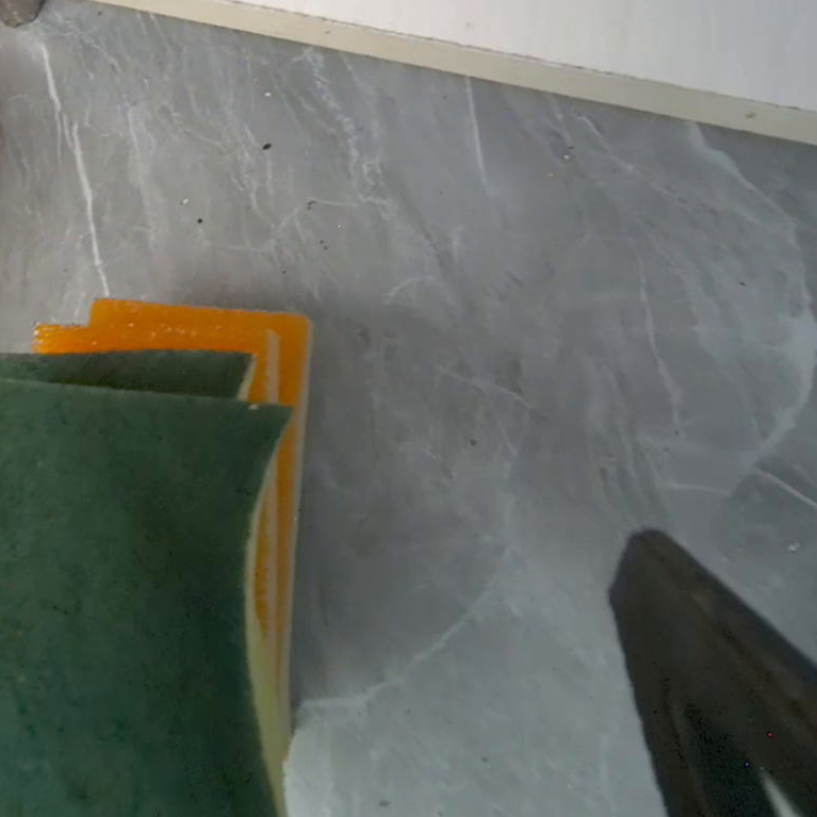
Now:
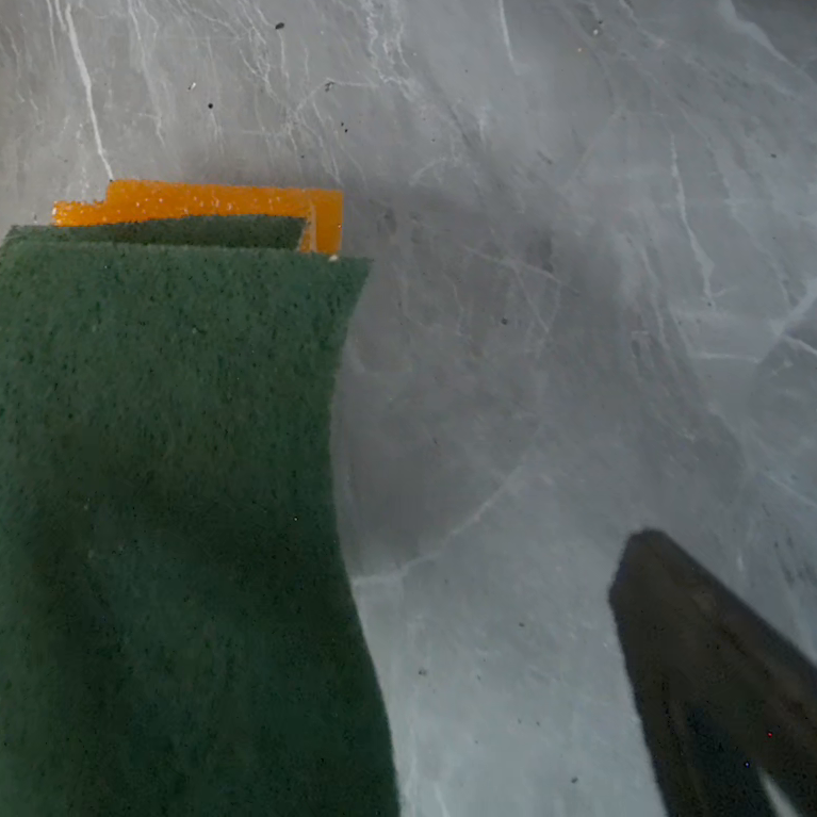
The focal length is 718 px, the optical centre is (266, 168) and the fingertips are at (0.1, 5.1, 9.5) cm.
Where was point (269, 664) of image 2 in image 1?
[171, 796]
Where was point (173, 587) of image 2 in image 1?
[90, 716]
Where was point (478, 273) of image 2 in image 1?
[448, 392]
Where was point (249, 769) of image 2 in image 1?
out of view
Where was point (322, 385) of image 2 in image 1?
[237, 527]
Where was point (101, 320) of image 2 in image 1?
[46, 456]
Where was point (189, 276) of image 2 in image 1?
[124, 419]
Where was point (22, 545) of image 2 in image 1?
out of view
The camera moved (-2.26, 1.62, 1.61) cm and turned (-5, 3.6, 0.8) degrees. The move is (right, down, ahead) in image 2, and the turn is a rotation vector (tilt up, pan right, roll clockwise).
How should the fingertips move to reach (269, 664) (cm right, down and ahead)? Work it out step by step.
In image 1: (171, 796)
Lens distortion: small
With the camera's turn undone = (171, 796) rotated by (5, -3.6, -0.8) degrees = (141, 700)
Parallax in x = 141 - 269 = -128 px
Pixels from centre = 141 - 266 = -125 px
Depth = (focal length · move right - pixels from centre · move ahead) / parallax = (718 · (-2.26) - (-125) · 1.61) / (-128) = (-1622.68 - (-201.25)) / (-128) = -1421.43 / (-128) = 11.1 cm
Right of the camera ≈ 0.1 cm
Down from the camera ≈ 7.2 cm
Offset = (right, down, depth) - fingertips = (0.1, 7.2, 11.1) - (0.1, 5.1, 9.5) = (0.0, 2.1, 1.6) cm
Between the fingers? no
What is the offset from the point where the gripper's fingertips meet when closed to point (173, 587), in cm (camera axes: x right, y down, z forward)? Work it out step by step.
In image 1: (90, 716)
Lens distortion: small
With the camera's turn undone = (90, 716) rotated by (5, -3.6, -0.8) degrees = (60, 633)
Parallax in x = 60 - 173 = -113 px
Pixels from centre = 60 - 266 = -206 px
Depth = (focal length · move right - pixels from centre · move ahead) / parallax = (718 · (-2.26) - (-206) · 1.61) / (-113) = (-1622.68 - (-331.66)) / (-113) = -1291.02 / (-113) = 11.4 cm
Right of the camera ≈ -1.5 cm
Down from the camera ≈ 6.2 cm
Offset = (right, down, depth) - fingertips = (-1.5, 6.2, 11.4) - (0.1, 5.1, 9.5) = (-1.6, 1.1, 1.9) cm
Between the fingers? no
